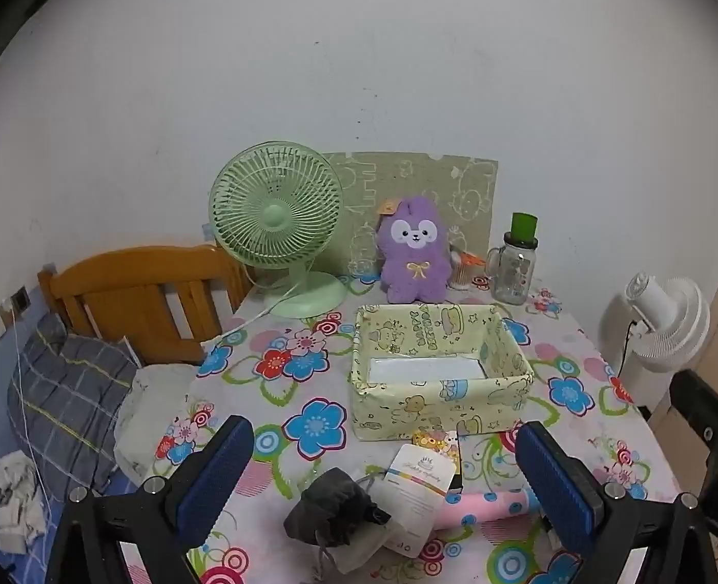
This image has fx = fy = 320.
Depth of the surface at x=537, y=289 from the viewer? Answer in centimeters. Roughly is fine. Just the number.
67
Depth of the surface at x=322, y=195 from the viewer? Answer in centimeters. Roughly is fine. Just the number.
47
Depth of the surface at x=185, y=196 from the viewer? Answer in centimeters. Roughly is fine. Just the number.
67
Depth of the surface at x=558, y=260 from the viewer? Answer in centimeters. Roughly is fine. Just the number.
70
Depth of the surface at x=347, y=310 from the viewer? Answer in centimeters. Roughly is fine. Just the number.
62
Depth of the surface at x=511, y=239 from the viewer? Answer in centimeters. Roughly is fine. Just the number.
57
